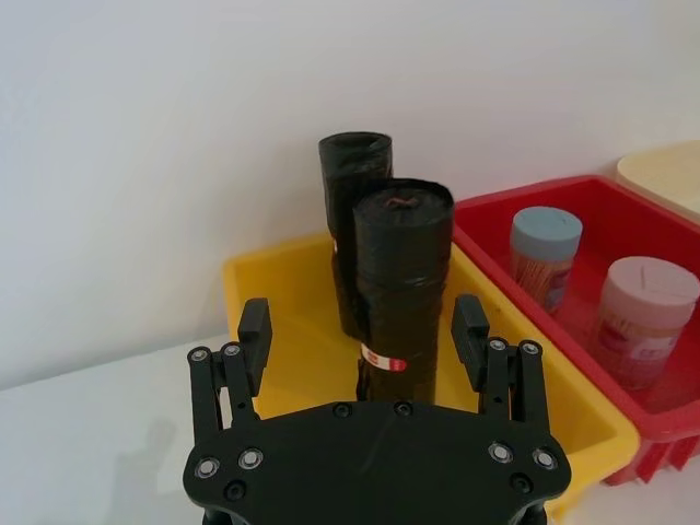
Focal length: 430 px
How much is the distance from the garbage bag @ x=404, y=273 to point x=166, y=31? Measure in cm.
20.0 cm
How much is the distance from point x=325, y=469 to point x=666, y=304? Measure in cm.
24.6 cm
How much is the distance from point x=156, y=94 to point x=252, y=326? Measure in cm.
18.5 cm
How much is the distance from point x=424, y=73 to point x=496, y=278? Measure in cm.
16.1 cm
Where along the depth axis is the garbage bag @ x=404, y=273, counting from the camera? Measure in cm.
20.4 cm
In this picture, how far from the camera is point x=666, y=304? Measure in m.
0.253 m
